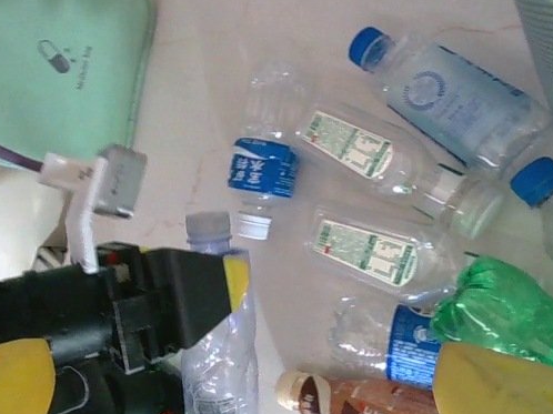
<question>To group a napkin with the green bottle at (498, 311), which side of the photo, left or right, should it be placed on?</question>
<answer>right</answer>
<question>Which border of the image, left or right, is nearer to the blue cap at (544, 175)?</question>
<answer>right</answer>
